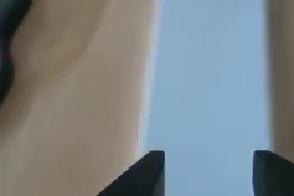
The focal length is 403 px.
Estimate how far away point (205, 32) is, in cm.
19.1
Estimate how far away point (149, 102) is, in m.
0.18
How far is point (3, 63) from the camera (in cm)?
18.3
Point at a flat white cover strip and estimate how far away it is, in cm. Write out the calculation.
Pixel: (202, 60)
Endpoints: (151, 99), (266, 95)
Apparent size = sqrt((266 - 151)^2 + (99 - 95)^2) = 115 px
Real size ≈ 5.0 cm
Distance from the camera = focal length * real size / apparent size = 403 * 5.0 / 115 = 17.5 cm
